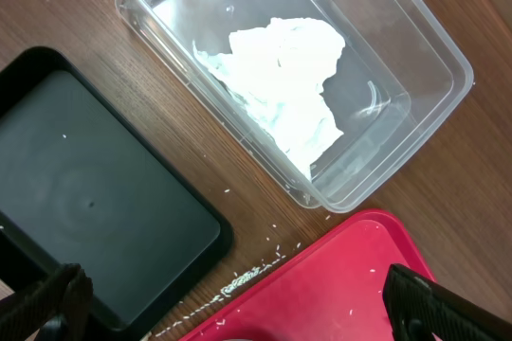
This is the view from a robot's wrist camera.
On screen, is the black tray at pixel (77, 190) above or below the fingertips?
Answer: Above.
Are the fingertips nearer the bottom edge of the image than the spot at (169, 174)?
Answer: Yes.
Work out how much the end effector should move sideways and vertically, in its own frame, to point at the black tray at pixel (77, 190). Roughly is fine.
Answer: Left: 17cm, down: 9cm.
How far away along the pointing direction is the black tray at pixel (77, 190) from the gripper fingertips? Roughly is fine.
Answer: 21cm.
